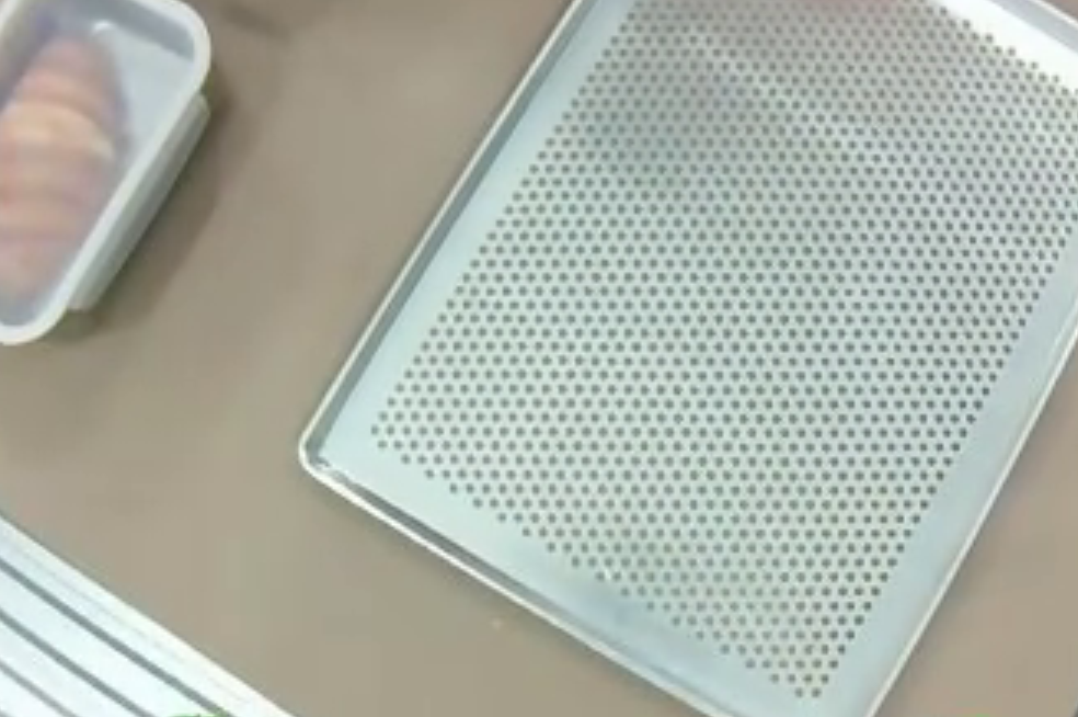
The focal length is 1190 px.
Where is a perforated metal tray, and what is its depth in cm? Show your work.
Pixel: (701, 376)
Edges: (495, 132), (1020, 445)
Size in the image = √((1020 - 495)² + (445 - 132)²) = 611 px
True size ≈ 30.9 cm
Depth = focal length × true size / size in the image = 1190 × 30.9 / 611 = 60.2 cm
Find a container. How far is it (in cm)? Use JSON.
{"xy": [139, 34], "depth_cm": 60.4}
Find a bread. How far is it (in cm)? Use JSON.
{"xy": [50, 146], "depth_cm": 56.7}
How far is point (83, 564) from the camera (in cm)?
58.3
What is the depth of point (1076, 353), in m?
0.57
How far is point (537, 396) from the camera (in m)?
0.58
